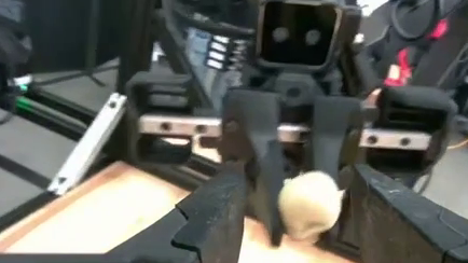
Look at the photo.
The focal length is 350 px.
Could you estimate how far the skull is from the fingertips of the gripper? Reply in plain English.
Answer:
About 0.8 in from the skull.
